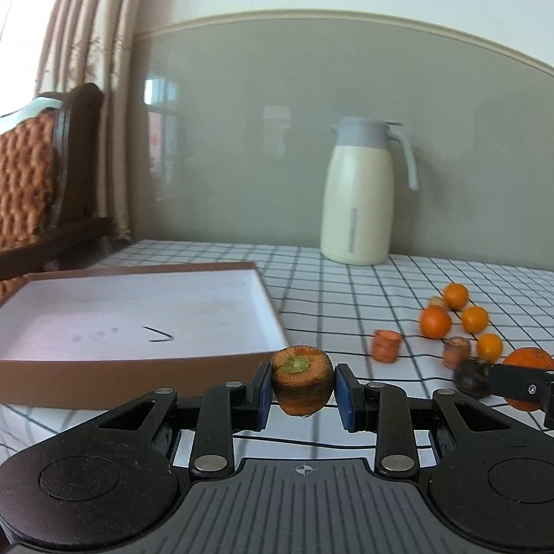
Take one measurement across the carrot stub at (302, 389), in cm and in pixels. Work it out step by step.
Real span ≈ 3.3 cm
Opposite edges: (302, 345), (302, 416)
Span in the image = 416 − 345 = 71 px
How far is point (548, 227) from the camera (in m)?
0.647
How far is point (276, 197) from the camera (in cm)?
67.7
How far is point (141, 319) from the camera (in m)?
0.335
